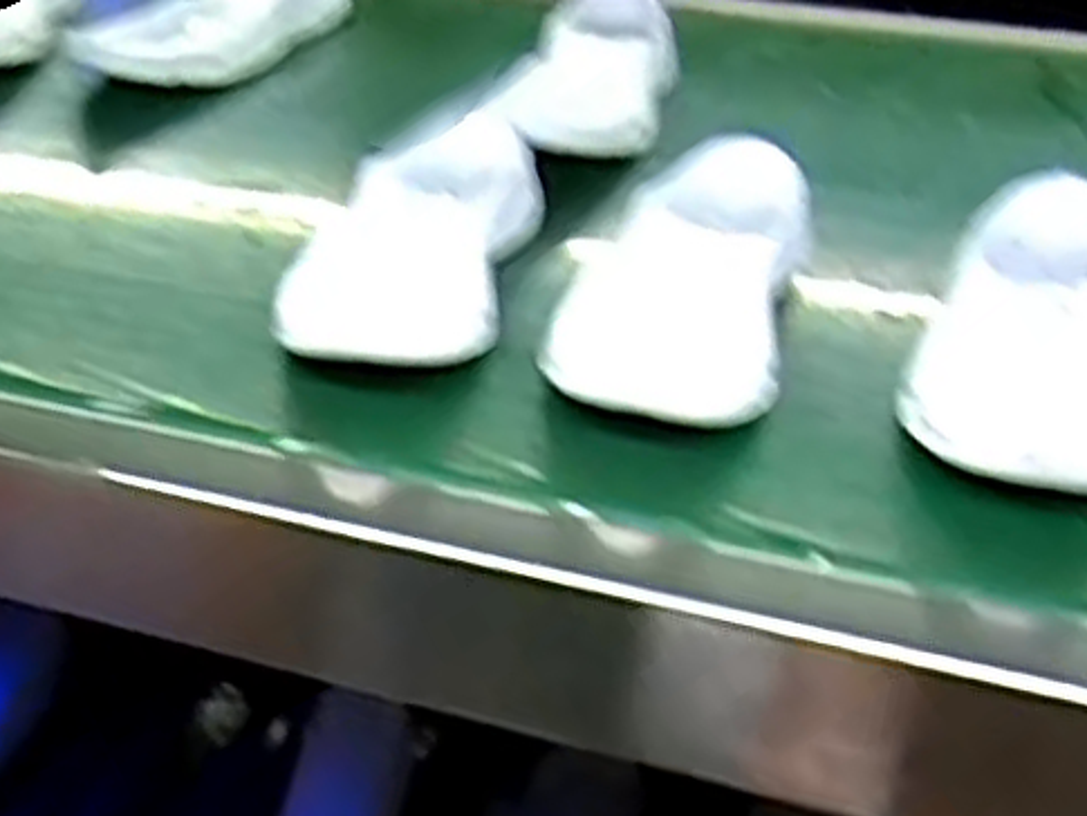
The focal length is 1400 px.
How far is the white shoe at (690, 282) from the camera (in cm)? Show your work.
Edges: (717, 135), (715, 430)
Real span across the line of sight ~ 13.0 cm
Span in the image = sqrt((717 - 715)**2 + (430 - 135)**2) = 295 px
Depth = focal length * real span / span in the image = 1400 * 13.0 / 295 = 61.7 cm
